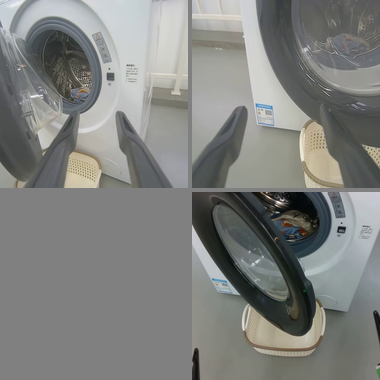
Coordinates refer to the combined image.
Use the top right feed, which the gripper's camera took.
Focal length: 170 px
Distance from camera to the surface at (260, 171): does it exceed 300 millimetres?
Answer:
Yes
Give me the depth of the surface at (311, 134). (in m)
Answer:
0.589 metres
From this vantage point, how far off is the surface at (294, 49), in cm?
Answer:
46.8 centimetres
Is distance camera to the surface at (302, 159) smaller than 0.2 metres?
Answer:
No
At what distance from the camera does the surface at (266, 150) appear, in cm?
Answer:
64.1 centimetres
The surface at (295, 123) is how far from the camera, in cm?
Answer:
66.0 centimetres
